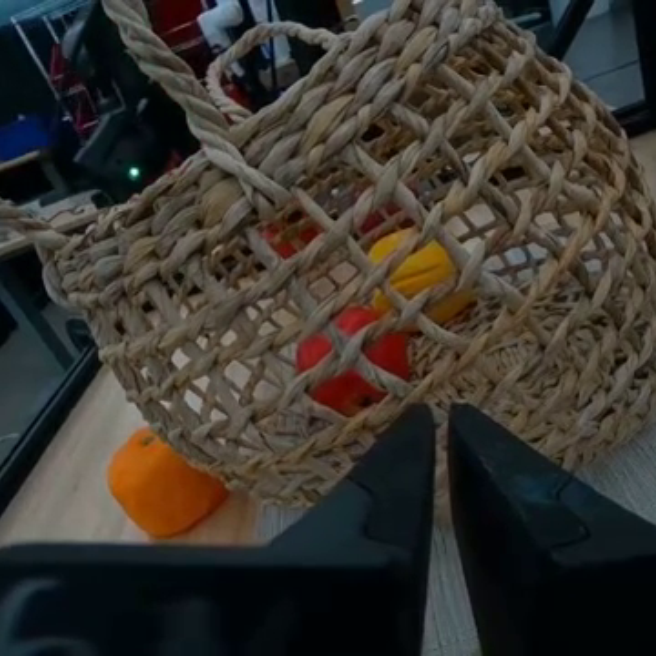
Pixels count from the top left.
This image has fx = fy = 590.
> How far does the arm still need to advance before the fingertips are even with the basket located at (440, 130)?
9.0 centimetres.
